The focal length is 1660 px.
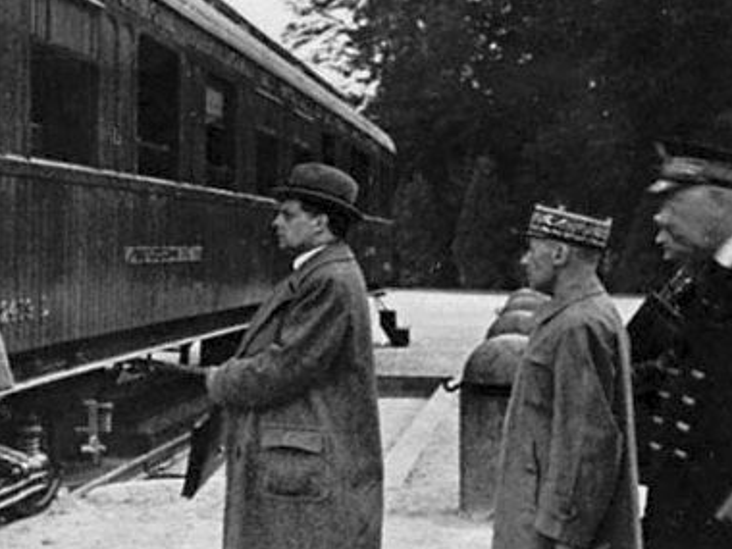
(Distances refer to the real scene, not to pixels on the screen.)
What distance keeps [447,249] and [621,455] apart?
31332mm

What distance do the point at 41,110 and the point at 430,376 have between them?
28.1 feet

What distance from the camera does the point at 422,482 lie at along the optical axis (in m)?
9.89

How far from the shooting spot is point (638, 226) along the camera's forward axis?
23.9m

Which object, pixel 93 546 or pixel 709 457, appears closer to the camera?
pixel 709 457

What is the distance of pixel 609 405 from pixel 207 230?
23.9ft

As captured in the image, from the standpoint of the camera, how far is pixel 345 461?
5.06m

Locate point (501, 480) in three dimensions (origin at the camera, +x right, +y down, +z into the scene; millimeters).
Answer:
(368, 560, 4531)

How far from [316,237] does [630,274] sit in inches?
902

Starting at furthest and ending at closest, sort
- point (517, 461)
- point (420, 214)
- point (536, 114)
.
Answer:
1. point (420, 214)
2. point (536, 114)
3. point (517, 461)

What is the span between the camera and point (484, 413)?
8.71 m

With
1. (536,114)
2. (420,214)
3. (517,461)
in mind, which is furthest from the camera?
(420,214)

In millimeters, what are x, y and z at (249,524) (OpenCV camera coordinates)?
(-354, 762, 5034)

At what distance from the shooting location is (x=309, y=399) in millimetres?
5052

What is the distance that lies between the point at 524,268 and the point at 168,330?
6469mm

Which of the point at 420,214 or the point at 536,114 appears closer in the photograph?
the point at 536,114

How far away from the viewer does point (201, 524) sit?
327 inches

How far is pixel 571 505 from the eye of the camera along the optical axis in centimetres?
428

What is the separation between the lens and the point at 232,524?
505 centimetres

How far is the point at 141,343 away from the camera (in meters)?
10.1

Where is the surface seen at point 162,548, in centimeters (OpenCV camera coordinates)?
(-95, 127, 768)

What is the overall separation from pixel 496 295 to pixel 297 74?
2150 cm

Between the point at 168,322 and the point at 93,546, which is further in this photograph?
the point at 168,322
